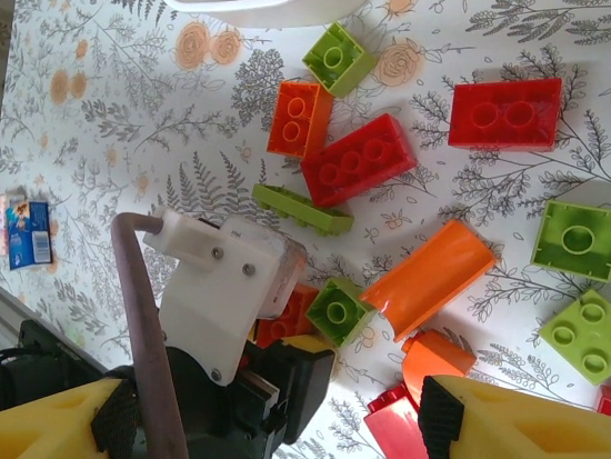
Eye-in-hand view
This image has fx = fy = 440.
Input: Scanning the photo from top to bottom, do you reach the long orange block at x=409, y=293 before the red lego at x=500, y=116?
Output: No.
Input: Starting your eye at the green lego at x=338, y=60 in the image and moving it to the red lego at x=500, y=116, does your gaze move left or right?
Output: Right.
Input: For someone behind the camera facing the same way, is the red lego at x=500, y=116 on their right-hand side?
Output: Yes.
Input: If you guide a person facing the camera toward the long orange block at x=409, y=293 by clock directions, with 12 straight ahead, is it closer to 3 o'clock or 9 o'clock?
Output: 9 o'clock.
